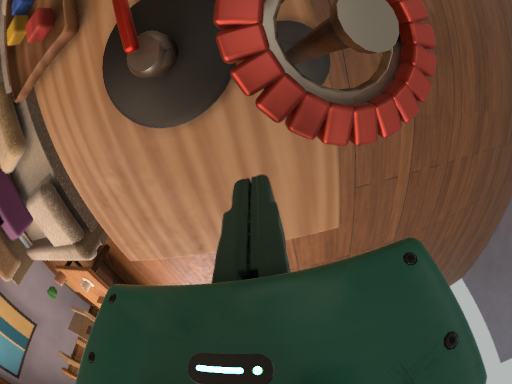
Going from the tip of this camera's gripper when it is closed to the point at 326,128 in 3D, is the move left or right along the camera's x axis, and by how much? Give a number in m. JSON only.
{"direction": "right", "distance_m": 0.036}

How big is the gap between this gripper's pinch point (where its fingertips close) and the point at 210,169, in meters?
0.17

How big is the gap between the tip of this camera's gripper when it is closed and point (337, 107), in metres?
0.08

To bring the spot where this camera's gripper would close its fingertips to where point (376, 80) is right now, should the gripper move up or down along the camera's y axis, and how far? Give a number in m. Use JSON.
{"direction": "up", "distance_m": 0.053}

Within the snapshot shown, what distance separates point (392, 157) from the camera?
112.3 centimetres

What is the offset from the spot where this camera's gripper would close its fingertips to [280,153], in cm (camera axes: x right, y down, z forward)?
(3.7, -4.6, 13.7)

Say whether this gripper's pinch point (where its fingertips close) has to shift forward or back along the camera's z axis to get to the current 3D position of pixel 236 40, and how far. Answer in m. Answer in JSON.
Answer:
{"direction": "back", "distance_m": 0.081}

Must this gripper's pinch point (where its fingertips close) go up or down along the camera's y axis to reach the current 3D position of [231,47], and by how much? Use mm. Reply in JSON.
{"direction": "up", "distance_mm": 51}

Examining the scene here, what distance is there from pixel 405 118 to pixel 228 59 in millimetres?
99

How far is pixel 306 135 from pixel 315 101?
0.057ft

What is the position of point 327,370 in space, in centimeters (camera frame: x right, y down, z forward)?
(1.3, 3.4, 2.4)

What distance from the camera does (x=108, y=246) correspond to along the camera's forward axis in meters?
1.60

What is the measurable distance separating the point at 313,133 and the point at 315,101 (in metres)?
0.02

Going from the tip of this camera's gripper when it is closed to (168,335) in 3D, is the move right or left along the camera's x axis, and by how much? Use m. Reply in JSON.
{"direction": "left", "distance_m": 0.021}

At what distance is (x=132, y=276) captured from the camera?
75.17 inches

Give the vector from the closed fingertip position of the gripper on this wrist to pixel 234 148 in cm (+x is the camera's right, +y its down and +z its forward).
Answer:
(-3.0, -5.3, 13.2)

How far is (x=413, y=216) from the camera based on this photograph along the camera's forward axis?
143.3cm

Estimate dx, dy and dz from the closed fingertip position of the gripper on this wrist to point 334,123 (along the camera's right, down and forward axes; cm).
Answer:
(3.9, -2.3, -6.0)

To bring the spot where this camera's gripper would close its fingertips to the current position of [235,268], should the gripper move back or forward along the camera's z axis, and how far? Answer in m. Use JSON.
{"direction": "back", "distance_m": 0.079}

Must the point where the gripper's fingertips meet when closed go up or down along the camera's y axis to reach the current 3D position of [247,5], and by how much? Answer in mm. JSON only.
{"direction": "up", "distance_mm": 69}
